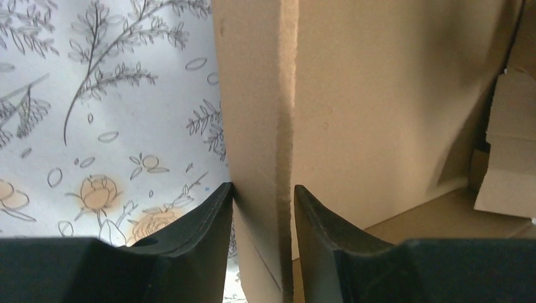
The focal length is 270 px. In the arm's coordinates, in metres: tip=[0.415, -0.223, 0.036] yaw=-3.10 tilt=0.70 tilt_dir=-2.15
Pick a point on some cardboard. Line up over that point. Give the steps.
Cardboard: pixel (507, 197)
Spot straight below the gripper: (249, 174)
Offset right in the picture ~ 0.224 m
Offset up in the picture ~ -0.045 m
Picture right, in the arm's axes = (cos(yaw), sin(yaw)) = (cos(-3.10), sin(-3.10)) = (-0.999, -0.042)
Picture up, in the arm's axes = (-sin(yaw), cos(yaw)) = (0.042, -0.999)
Move = offset right * picture right + offset up * picture up = 0.224 * (-0.999, -0.042) + (-0.045) * (0.042, -0.999) = (-0.226, 0.036) m
Target = tip + move = (0.415, -0.223) + (-0.226, 0.036) = (0.189, -0.187) m
Length of the move = sqrt((-0.226)**2 + 0.036**2) = 0.229 m
Lined up before moving (within 0.02 m)? 0.229 >= 0.02, so no
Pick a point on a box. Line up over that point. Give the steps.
Box: pixel (358, 77)
Spot straight below the gripper: (249, 174)
Offset right in the picture ~ 0.068 m
Offset up in the picture ~ 0.057 m
Picture right, in the arm's axes = (cos(yaw), sin(yaw)) = (cos(-3.10), sin(-3.10)) = (-0.999, -0.042)
Picture up, in the arm's axes = (-sin(yaw), cos(yaw)) = (0.042, -0.999)
Move = offset right * picture right + offset up * picture up = 0.068 * (-0.999, -0.042) + 0.057 * (0.042, -0.999) = (-0.066, -0.060) m
Target = tip + move = (0.415, -0.223) + (-0.066, -0.060) = (0.349, -0.283) m
Length of the move = sqrt((-0.066)**2 + (-0.060)**2) = 0.089 m
Lined up before moving (within 0.02 m)? 0.089 >= 0.02, so no
